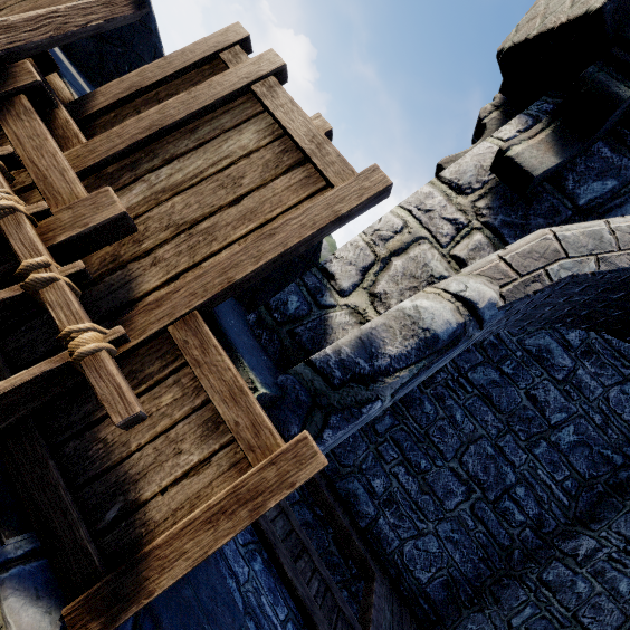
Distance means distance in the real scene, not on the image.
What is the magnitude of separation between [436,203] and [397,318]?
101 centimetres

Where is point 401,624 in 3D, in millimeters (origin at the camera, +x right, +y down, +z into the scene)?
(1106, 3953, 4398)

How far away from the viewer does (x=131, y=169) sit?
6.64 feet

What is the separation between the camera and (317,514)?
5.78m

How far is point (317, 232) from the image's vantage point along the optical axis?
6.06 ft

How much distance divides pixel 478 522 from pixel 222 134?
6.05m

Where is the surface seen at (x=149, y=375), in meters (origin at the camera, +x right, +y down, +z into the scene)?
(-0.77, 0.28, 1.67)

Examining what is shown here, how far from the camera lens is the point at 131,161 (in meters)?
2.04

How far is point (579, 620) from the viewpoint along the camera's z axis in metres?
3.56

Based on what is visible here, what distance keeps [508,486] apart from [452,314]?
476 centimetres

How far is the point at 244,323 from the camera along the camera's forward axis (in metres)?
2.43

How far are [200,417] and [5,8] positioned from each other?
3.29 m

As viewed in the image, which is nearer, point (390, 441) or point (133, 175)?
point (133, 175)

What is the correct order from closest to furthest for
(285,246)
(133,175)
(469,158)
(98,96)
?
(285,246), (133,175), (98,96), (469,158)

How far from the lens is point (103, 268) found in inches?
72.6

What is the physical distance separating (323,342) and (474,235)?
1257mm

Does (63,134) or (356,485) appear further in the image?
(356,485)

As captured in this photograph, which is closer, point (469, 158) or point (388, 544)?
point (469, 158)

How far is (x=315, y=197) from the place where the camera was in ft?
6.42

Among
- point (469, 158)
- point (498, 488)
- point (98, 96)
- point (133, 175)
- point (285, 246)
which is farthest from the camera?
point (498, 488)

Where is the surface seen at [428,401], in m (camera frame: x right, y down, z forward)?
(1.91, 1.46, 5.91)

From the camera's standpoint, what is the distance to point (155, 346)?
1714 millimetres

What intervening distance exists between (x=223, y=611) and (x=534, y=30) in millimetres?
4283
